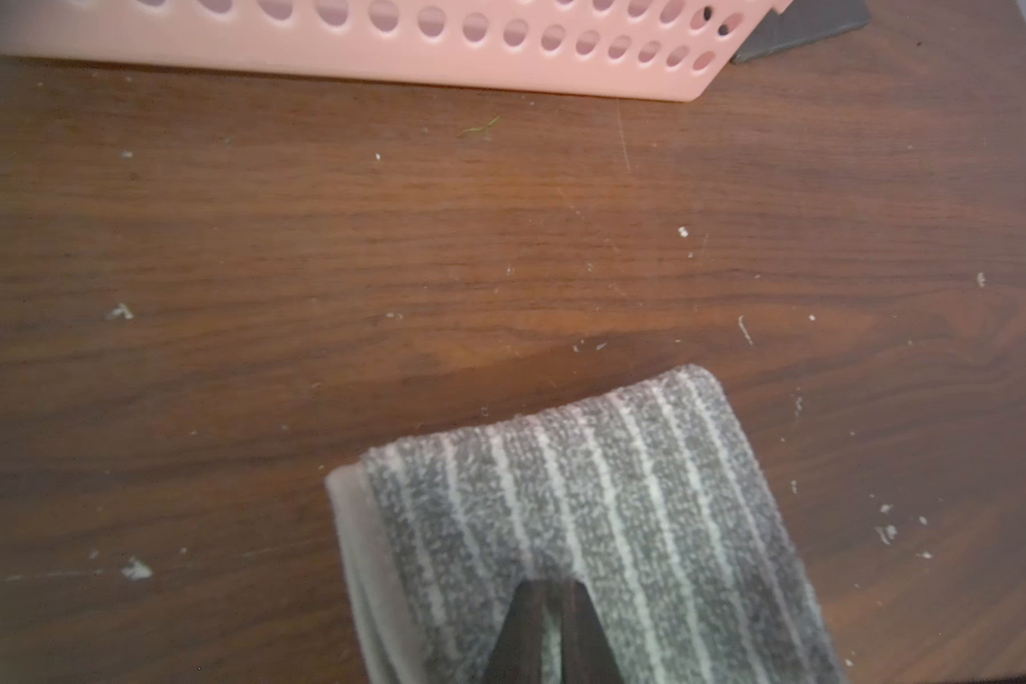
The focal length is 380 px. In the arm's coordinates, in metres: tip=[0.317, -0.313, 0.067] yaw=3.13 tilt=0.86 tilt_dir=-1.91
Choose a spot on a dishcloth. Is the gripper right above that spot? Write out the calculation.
Dishcloth: at (591, 474)
Spot straight below the gripper: (547, 579)
Error right in the image: about 0.011 m
Error up in the image: about 0.023 m
Image right, in the arm's axes = (cos(yaw), sin(yaw)) = (cos(3.13), sin(3.13)) = (-1.000, 0.012)
Image up, in the arm's axes = (-sin(yaw), cos(yaw)) = (-0.012, -1.000)
Move = error right * image right + error up * image up = 0.011 * (-1.000, 0.012) + 0.023 * (-0.012, -1.000) = (-0.011, -0.023) m
Goal = tip + move = (0.317, -0.313) + (-0.011, -0.023) = (0.306, -0.336) m
Length of the move = sqrt((-0.011)^2 + (-0.023)^2) = 0.025 m
Lined up (within 0.02 m)? 0.025 >= 0.02, so no
